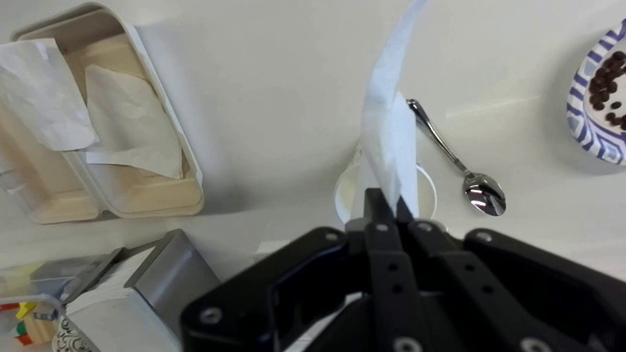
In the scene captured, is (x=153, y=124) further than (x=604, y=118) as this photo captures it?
Yes

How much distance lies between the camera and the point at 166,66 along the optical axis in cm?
40.9

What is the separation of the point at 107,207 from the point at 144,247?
0.10m

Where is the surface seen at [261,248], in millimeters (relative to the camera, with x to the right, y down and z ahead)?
(-77, 103, 520)

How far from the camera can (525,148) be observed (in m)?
0.38

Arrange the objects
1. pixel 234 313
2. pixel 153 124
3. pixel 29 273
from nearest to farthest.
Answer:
1. pixel 234 313
2. pixel 153 124
3. pixel 29 273

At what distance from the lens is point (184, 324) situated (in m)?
0.08

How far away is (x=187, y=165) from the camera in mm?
462

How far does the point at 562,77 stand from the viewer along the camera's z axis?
344 mm

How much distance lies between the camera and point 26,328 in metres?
0.66

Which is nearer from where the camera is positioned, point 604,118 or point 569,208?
point 604,118

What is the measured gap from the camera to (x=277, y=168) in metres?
0.45

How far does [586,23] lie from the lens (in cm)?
31.9

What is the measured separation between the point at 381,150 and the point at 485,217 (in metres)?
0.34

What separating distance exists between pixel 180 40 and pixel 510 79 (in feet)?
1.14

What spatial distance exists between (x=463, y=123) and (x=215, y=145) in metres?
0.29

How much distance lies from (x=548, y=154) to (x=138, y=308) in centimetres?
50.2

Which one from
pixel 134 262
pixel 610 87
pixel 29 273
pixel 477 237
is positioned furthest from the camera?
pixel 29 273

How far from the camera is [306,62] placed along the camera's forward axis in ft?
1.25

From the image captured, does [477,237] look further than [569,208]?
No

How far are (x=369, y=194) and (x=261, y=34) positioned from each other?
27.7 centimetres

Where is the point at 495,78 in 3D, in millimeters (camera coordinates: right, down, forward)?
(178, -97, 355)

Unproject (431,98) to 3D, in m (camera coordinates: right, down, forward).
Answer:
(0.121, -0.083, 0.375)
